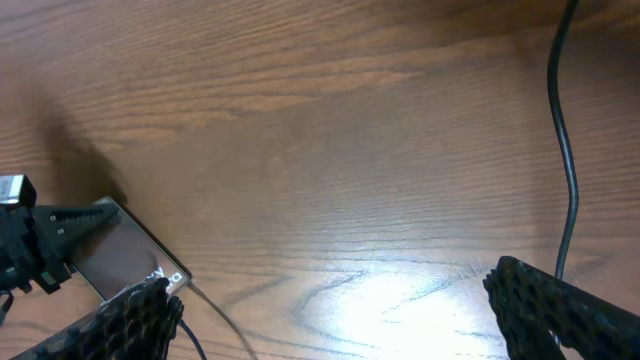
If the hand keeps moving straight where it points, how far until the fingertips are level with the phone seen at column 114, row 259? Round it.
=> Roughly 24 cm
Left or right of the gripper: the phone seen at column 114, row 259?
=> Left
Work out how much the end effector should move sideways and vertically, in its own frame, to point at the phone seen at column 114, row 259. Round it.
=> Left 24 cm; down 18 cm
